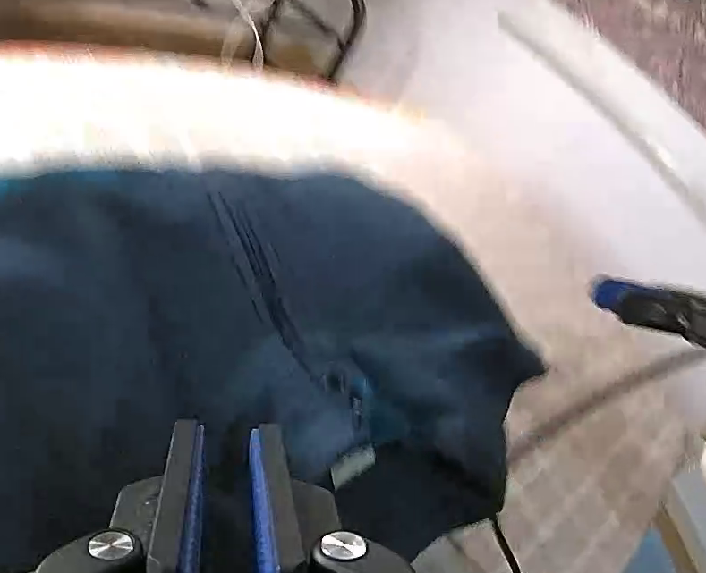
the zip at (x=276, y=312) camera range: 245 millimetres
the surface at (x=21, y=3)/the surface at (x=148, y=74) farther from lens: the surface at (x=21, y=3)
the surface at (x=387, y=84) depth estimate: 1589 millimetres
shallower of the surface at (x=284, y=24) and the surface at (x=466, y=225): the surface at (x=466, y=225)
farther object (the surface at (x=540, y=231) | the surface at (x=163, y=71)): the surface at (x=540, y=231)
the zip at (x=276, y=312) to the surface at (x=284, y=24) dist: 1409 millimetres
